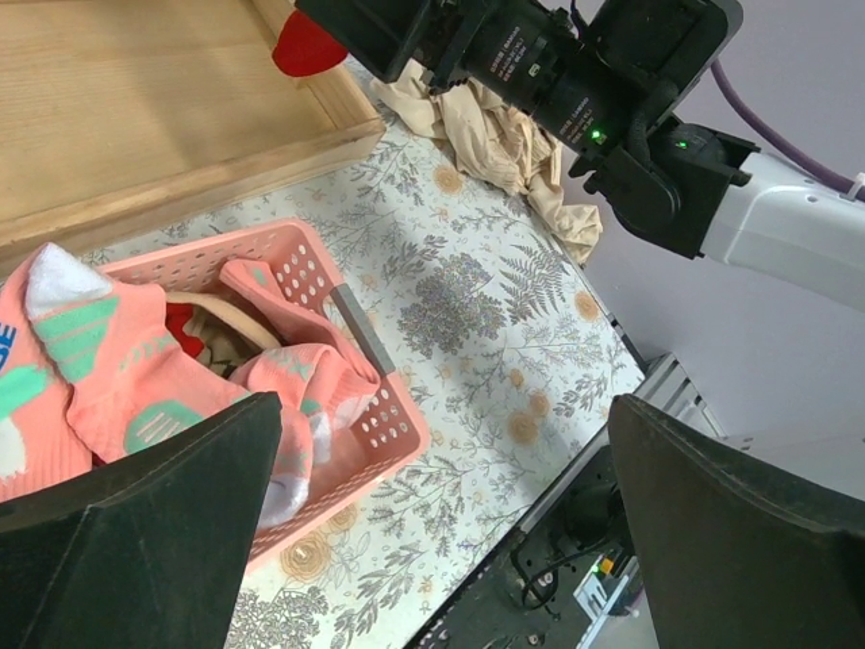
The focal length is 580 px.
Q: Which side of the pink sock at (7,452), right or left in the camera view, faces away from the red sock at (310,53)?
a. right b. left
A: b
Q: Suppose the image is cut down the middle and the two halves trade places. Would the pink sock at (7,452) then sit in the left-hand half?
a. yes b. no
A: b
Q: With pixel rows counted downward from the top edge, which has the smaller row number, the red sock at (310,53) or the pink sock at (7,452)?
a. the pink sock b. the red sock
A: b
